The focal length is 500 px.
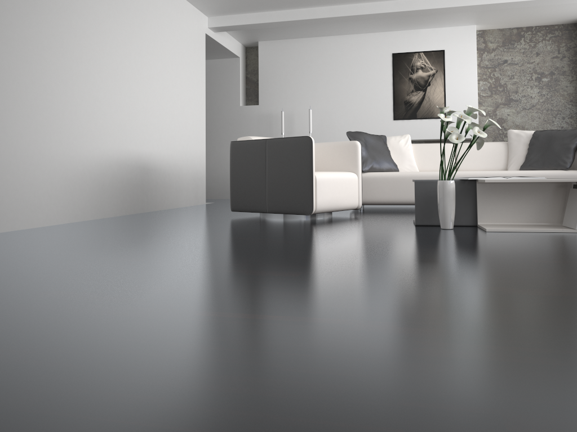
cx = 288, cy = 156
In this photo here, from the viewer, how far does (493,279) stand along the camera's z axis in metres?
1.63

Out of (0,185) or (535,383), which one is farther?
(0,185)

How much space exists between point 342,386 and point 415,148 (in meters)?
4.90

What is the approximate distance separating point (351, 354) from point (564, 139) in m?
4.67

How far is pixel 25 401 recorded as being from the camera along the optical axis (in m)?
0.77

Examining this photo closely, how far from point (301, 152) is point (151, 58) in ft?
7.36

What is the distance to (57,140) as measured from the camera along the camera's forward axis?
375cm

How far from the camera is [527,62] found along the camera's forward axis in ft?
23.6

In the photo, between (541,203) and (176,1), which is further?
(176,1)

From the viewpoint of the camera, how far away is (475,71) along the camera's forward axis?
23.3ft

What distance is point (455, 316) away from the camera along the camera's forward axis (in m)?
1.21

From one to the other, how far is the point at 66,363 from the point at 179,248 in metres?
1.49

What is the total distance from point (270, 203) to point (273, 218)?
0.15m

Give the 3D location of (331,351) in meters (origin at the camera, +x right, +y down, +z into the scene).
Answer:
(0.08, 0.38, 0.98)

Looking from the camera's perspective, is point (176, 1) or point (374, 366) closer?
point (374, 366)

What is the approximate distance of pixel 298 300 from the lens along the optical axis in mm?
1376

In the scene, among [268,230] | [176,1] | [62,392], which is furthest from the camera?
[176,1]

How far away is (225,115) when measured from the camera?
26.1 feet

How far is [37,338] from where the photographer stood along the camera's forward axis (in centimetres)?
107

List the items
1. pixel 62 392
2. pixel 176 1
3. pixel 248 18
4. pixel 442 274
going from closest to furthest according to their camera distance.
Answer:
pixel 62 392 < pixel 442 274 < pixel 176 1 < pixel 248 18

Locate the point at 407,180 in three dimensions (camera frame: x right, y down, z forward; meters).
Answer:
(1.17, 0.24, 4.88)

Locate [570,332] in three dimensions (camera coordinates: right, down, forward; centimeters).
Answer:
(61, 38, 107)

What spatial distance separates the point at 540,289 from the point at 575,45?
6803mm
